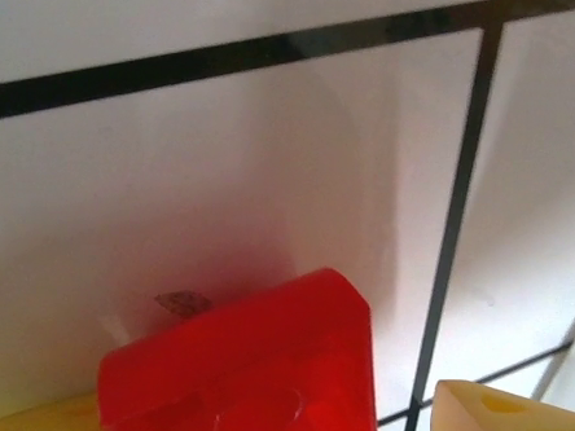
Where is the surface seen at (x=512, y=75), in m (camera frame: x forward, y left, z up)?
(0.079, -0.035, 0.021)

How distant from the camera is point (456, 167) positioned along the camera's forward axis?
8.6 centimetres

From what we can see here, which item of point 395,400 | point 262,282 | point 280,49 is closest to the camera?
point 280,49

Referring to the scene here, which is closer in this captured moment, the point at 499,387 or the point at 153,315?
the point at 153,315

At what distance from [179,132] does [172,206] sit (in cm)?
1.1

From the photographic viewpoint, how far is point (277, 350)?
6.4 centimetres

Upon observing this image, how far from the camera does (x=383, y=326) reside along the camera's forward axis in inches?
4.13

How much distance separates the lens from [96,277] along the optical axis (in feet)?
0.23

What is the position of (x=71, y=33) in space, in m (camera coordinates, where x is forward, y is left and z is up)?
(0.053, 0.022, 0.019)

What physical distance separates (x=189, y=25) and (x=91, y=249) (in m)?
0.03

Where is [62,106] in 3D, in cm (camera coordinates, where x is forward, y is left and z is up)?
(5.7, 2.5, 1.2)

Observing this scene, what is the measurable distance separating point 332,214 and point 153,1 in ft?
0.14

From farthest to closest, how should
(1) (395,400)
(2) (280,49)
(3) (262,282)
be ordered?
1. (1) (395,400)
2. (3) (262,282)
3. (2) (280,49)

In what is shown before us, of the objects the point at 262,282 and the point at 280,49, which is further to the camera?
the point at 262,282

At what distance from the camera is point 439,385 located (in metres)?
0.09

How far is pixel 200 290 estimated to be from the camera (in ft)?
0.26

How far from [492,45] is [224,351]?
5.7 centimetres

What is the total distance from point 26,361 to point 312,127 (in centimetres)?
5.5

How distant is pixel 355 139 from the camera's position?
0.07 meters

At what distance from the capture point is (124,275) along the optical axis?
0.240ft

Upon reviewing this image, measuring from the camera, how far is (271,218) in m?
0.08
